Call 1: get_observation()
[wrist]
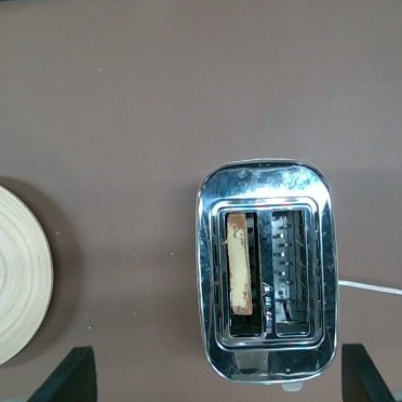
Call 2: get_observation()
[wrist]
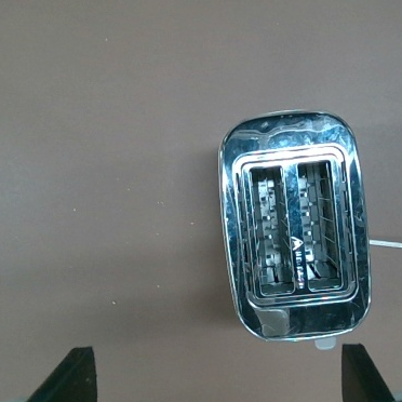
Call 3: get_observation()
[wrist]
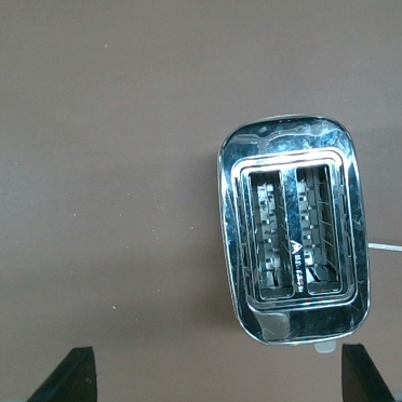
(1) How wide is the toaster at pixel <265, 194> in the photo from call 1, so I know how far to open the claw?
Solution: 15.4 centimetres
